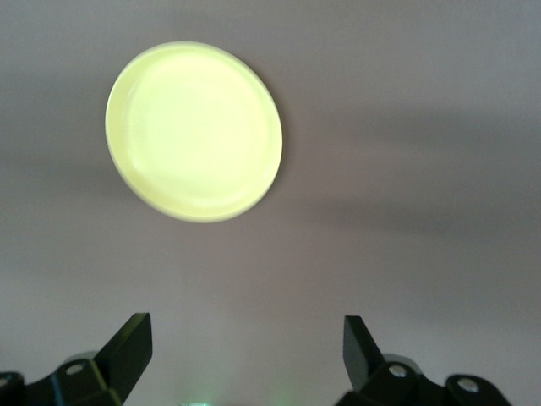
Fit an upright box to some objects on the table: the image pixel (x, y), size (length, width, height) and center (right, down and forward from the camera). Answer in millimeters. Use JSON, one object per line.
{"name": "yellow plate", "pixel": [193, 131], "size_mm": [185, 180, 15], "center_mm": [-81, -67, 350]}

